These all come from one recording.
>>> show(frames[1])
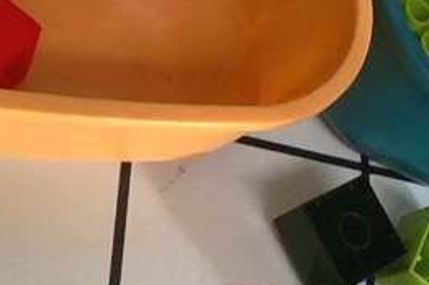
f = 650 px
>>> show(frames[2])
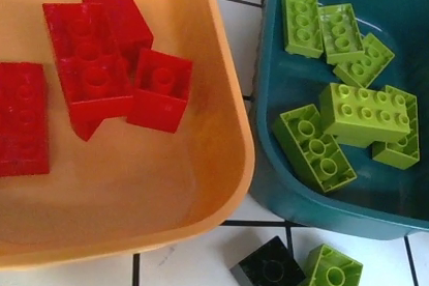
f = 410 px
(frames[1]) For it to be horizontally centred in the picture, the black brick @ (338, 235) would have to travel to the left.
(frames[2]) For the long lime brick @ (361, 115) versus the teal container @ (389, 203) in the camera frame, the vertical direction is up.
